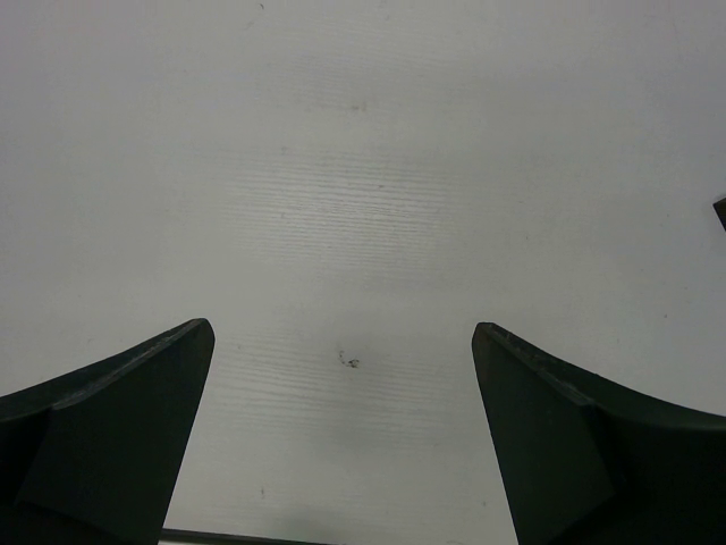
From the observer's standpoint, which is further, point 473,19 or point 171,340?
point 473,19

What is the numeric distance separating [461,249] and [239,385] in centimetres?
19.0

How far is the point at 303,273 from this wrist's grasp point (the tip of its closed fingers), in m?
0.179

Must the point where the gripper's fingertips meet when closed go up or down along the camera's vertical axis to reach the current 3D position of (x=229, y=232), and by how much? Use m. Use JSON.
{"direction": "up", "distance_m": 0.051}

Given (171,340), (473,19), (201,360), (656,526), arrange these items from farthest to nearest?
(473,19) → (201,360) → (171,340) → (656,526)

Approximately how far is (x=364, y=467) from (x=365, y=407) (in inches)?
1.77

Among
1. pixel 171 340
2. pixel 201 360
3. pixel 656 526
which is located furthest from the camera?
pixel 201 360

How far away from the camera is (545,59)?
1.050 feet

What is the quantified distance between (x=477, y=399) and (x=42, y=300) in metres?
0.329

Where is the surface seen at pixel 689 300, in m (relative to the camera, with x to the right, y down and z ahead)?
(0.244, 0.015, 0.323)

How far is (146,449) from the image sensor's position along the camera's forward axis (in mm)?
106

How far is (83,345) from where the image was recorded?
325 millimetres

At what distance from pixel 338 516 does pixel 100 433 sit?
0.927 ft

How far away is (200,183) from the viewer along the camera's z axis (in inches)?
12.70

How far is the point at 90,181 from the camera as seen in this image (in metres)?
0.323

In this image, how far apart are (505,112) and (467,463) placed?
0.847ft

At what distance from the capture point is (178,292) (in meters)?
0.324

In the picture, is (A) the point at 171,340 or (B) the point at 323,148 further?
(B) the point at 323,148

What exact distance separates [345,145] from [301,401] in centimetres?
18.9

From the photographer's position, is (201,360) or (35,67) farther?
(35,67)

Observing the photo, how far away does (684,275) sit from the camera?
0.322 meters

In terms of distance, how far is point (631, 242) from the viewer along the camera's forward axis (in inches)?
12.68

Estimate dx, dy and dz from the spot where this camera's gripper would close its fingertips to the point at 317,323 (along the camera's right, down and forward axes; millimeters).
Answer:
(-25, 15, 174)

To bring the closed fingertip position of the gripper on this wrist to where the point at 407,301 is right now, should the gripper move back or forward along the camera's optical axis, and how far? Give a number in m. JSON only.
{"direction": "forward", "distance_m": 0.174}

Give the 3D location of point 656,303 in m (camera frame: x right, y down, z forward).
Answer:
(0.219, 0.018, 0.323)

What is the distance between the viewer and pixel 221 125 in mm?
322

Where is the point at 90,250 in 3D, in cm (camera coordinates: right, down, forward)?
(-19.8, -2.2, 32.4)
